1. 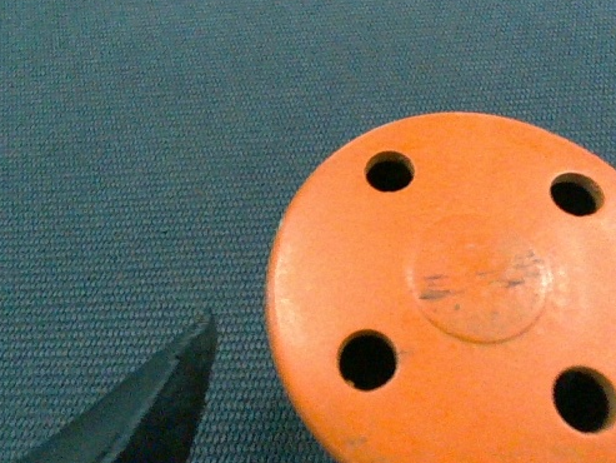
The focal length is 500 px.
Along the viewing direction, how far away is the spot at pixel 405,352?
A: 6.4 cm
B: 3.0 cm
A

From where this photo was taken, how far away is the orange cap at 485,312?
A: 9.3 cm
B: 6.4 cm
B

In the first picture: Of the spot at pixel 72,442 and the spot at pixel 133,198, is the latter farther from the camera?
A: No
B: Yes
B

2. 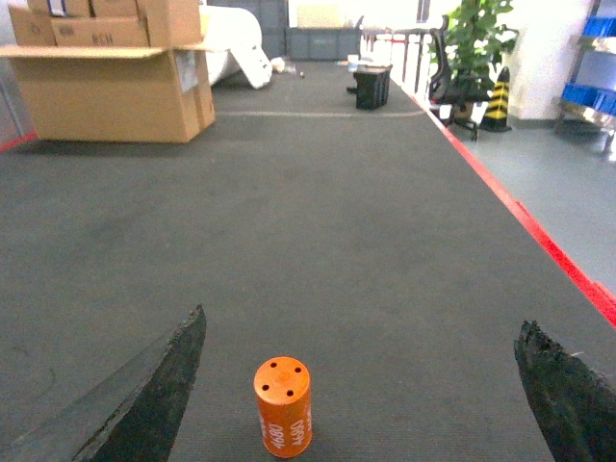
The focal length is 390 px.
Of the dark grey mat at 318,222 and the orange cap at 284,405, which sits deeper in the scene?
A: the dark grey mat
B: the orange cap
A

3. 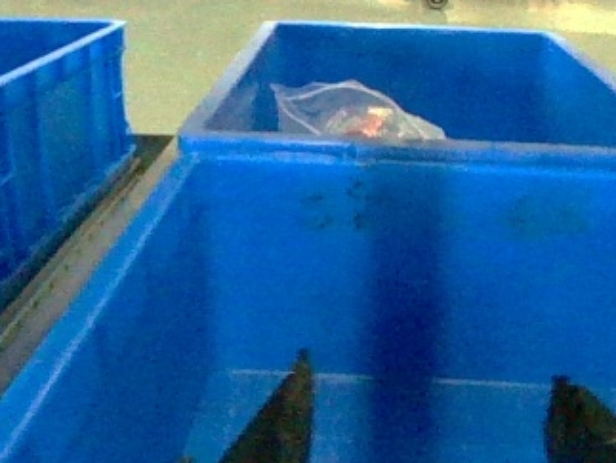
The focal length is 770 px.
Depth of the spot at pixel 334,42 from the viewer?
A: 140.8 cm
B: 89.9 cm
B

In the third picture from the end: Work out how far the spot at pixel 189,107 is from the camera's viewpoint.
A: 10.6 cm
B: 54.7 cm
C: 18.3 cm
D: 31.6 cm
C

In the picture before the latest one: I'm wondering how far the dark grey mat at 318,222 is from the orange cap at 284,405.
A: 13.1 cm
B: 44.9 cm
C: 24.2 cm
B

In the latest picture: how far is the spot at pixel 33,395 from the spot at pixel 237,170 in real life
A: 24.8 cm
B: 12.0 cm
A

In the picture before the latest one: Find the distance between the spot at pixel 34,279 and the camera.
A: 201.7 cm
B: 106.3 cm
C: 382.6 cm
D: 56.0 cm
D

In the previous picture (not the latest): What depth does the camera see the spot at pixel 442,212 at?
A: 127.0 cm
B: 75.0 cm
B

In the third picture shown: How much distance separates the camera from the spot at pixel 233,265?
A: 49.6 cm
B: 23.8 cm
A

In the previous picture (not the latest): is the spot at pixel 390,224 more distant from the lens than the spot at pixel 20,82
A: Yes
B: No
B

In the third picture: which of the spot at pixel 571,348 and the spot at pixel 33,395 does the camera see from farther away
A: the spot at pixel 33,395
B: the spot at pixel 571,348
B

